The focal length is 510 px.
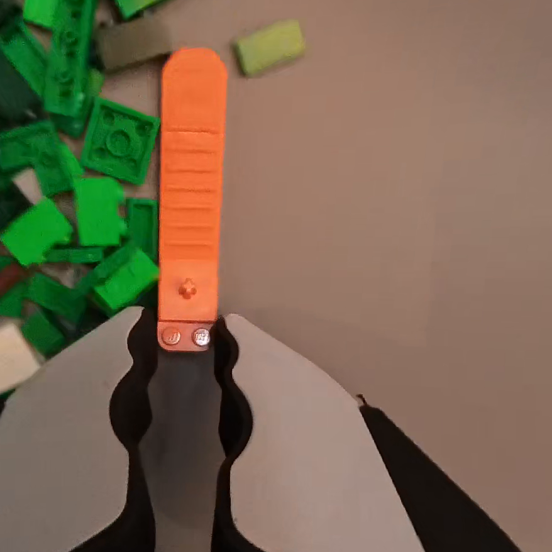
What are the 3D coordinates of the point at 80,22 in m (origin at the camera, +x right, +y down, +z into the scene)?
(-0.045, -0.055, 0.117)

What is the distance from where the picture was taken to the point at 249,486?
2.92 inches

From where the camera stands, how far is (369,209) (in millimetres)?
150

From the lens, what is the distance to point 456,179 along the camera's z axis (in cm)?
15.5

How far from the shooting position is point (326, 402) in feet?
0.316

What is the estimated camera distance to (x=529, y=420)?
182 millimetres

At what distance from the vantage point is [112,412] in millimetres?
85

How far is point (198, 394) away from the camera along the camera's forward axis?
150 millimetres

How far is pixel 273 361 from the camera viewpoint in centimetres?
10.6

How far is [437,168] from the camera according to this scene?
0.501 feet
